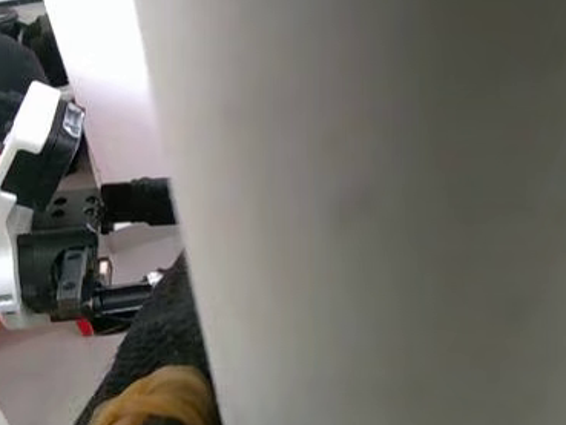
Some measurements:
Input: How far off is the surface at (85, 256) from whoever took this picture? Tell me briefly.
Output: 0.311 metres from the camera.
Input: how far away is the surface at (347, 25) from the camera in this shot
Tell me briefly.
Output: Maybe 0.048 metres.
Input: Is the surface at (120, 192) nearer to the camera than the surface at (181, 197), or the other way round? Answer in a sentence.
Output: The surface at (181, 197) is nearer.
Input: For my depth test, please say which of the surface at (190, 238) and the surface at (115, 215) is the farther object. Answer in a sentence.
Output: The surface at (115, 215), it's more distant.
